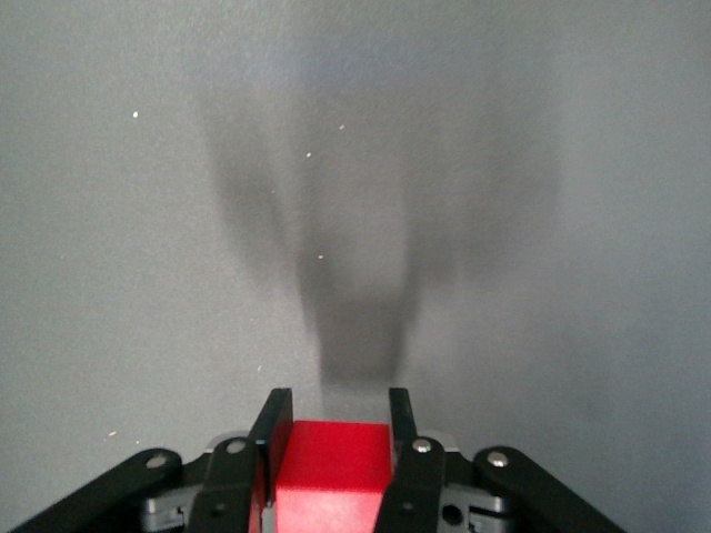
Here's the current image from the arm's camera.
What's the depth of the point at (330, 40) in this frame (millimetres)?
168 mm
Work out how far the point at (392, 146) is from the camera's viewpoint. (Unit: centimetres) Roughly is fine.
18 cm
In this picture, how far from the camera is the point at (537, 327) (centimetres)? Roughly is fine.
20 cm
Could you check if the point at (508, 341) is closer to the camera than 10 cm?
Nope
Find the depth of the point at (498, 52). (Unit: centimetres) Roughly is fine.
17 cm
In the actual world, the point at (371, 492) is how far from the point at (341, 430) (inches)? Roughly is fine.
1 in
